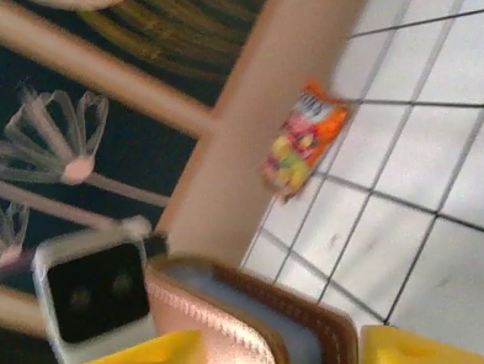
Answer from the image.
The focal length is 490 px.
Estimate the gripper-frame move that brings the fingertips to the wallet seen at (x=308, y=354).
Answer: 0.005 metres to the right, 0.003 metres down, 0.003 metres forward
